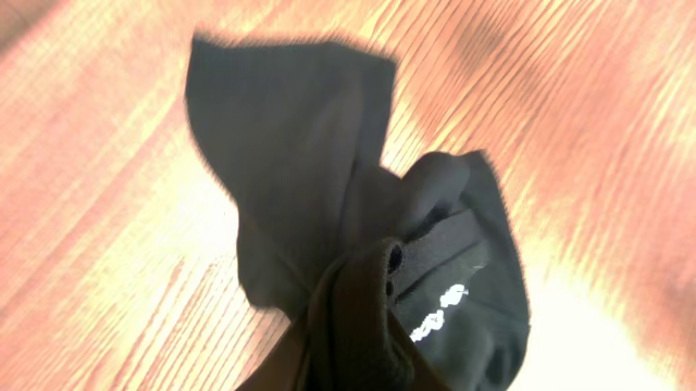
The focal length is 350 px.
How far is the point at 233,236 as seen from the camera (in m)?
0.319

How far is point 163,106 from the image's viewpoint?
1.097ft

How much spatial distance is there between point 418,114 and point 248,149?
6.68 inches

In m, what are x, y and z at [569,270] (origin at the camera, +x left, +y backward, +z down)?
(-0.212, -0.338, 0.072)

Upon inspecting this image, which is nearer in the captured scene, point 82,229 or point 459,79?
point 82,229

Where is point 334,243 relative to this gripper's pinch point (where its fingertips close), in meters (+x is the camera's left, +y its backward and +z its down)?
(0.012, -0.219, 0.008)

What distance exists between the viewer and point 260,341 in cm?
30.5

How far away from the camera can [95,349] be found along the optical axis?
29.3 cm

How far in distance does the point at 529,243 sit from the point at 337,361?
314 millimetres

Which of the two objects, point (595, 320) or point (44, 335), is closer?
point (44, 335)

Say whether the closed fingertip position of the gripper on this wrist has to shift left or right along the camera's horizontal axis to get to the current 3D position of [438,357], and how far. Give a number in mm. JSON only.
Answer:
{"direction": "right", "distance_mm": 79}

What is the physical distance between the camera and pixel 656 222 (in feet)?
1.162

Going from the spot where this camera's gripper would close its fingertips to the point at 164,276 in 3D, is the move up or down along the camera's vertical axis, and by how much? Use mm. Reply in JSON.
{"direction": "down", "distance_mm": 36}

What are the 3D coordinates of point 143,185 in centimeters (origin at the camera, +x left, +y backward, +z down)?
(18.8, -32.0, -1.0)

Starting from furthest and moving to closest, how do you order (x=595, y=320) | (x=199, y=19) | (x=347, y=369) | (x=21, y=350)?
(x=199, y=19), (x=595, y=320), (x=21, y=350), (x=347, y=369)

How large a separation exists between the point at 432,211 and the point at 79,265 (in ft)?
1.020

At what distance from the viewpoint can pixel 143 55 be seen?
0.342 meters

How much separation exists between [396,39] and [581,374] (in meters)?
0.369

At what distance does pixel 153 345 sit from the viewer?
0.975 ft

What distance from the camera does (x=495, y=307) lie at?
1.071 feet

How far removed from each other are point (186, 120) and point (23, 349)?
0.234 meters

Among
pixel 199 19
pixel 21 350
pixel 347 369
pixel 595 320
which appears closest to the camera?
pixel 347 369

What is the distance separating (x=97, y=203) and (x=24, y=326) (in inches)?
4.47

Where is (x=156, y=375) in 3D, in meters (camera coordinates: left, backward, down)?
(0.162, -0.293, 0.150)

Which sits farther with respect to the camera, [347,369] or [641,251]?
[641,251]

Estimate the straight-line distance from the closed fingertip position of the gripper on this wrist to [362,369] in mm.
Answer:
20

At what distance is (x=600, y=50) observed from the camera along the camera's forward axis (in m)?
0.385
